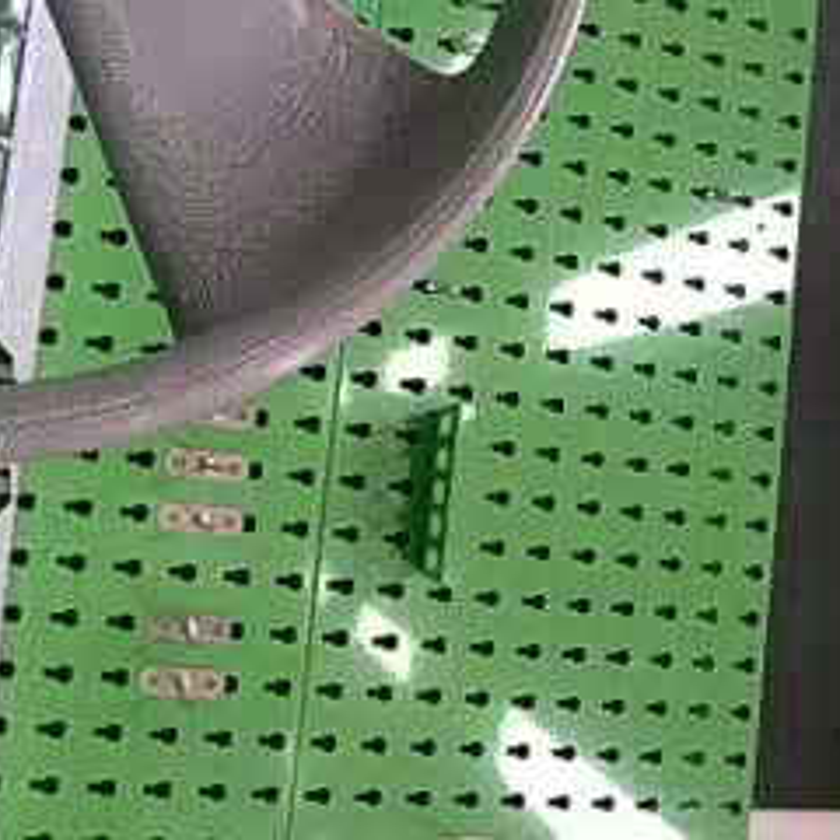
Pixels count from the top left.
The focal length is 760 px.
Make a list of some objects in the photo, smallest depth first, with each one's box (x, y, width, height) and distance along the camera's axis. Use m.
- small metal plate: [140, 668, 88, 36], 0.685 m
- small metal plate: [147, 616, 87, 28], 0.690 m
- small metal plate: [158, 504, 87, 32], 0.693 m
- small metal plate: [164, 448, 84, 35], 0.697 m
- small metal plate: [200, 406, 56, 24], 0.707 m

